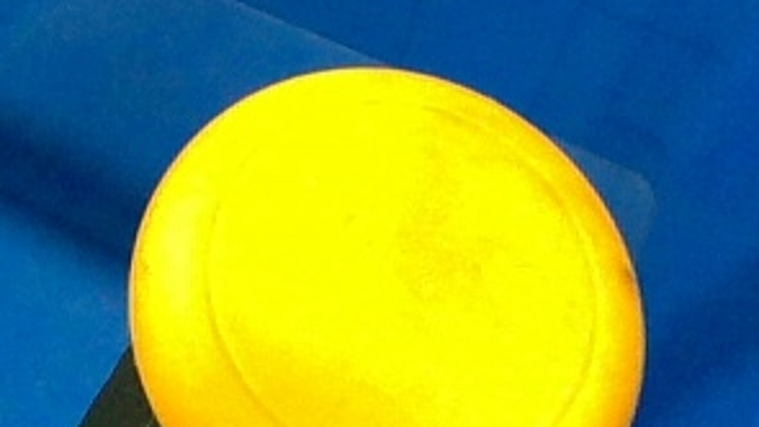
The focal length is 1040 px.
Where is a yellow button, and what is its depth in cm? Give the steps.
Position in the image: (389, 327)
Edge pixels: (132, 322), (641, 322)
Size in pixels = 641 - 132 = 509 px
True size ≈ 3.6 cm
Distance from the camera = focal length * true size / size in pixels = 1040 * 3.6 / 509 = 7.4 cm
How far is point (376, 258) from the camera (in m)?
0.07
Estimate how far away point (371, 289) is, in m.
0.07
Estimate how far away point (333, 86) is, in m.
0.08
